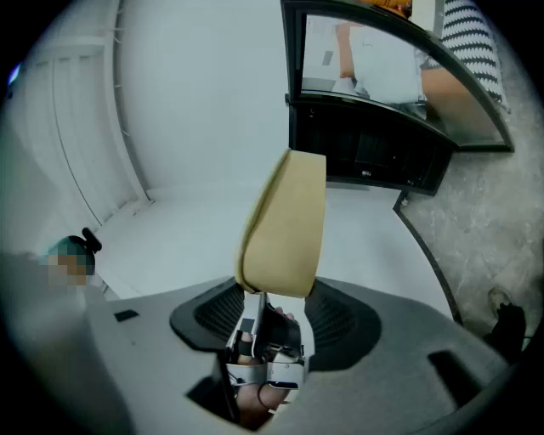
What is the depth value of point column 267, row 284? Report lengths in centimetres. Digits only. 9.4
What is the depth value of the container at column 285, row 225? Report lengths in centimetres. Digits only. 9.6
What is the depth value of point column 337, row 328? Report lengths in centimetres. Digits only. 6.3
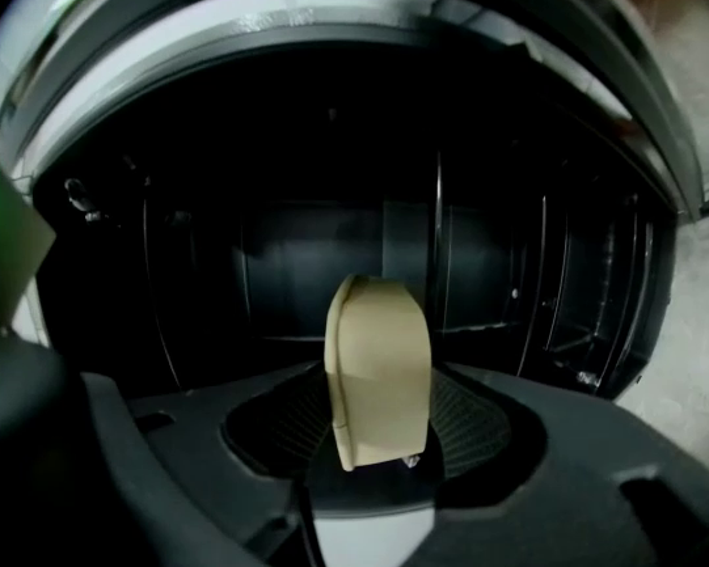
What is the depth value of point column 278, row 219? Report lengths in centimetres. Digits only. 35.8
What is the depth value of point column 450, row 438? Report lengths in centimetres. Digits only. 7.1
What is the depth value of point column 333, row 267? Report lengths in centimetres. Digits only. 37.7
